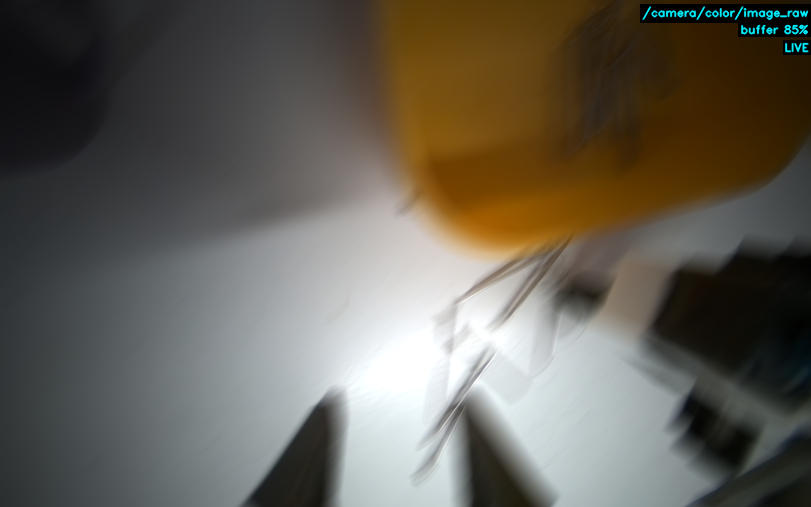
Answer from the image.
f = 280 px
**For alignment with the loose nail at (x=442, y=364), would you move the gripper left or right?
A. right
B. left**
A

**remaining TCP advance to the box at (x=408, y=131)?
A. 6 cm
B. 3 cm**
A

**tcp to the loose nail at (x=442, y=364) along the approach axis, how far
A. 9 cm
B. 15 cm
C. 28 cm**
A

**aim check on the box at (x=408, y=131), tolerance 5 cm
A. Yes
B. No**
B

